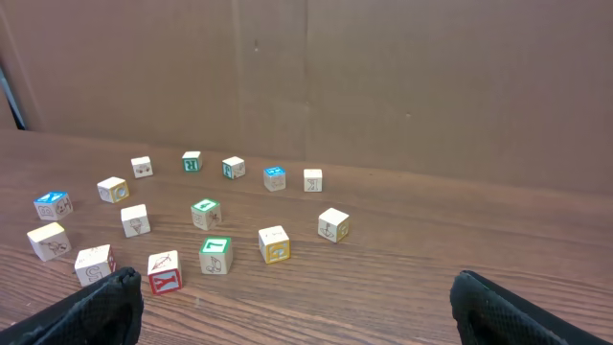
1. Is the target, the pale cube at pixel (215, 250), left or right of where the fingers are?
left
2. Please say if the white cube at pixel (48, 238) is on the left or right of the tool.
left
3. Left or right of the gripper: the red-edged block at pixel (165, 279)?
left
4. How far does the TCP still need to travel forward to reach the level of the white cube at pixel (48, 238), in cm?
22.6 centimeters
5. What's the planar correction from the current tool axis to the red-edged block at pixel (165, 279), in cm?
left: 14.5 centimeters, down: 16.4 centimeters
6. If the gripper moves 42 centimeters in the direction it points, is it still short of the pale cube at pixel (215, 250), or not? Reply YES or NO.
NO
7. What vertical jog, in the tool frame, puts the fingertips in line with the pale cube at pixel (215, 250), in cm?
down: 15.2 centimeters
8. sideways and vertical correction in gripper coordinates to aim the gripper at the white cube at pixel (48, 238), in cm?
left: 30.6 centimeters, down: 15.4 centimeters
